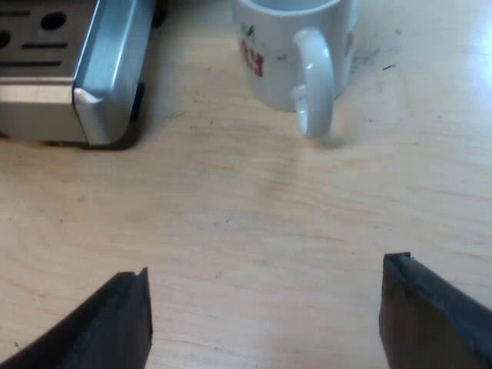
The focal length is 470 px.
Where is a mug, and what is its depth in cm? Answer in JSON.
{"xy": [270, 54], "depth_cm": 30.0}
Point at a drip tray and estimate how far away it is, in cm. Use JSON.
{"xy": [104, 69], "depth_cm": 32.0}
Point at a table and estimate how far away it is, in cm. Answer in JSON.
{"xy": [231, 200], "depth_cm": 32.6}
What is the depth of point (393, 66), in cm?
36.3
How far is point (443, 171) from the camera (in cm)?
32.2
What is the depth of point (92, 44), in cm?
32.7
